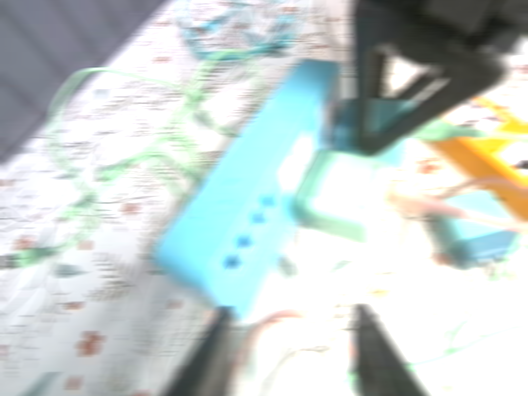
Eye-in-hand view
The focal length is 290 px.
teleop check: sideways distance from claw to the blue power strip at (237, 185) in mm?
left by 26mm
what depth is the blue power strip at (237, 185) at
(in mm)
138mm
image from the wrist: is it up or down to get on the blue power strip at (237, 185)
up
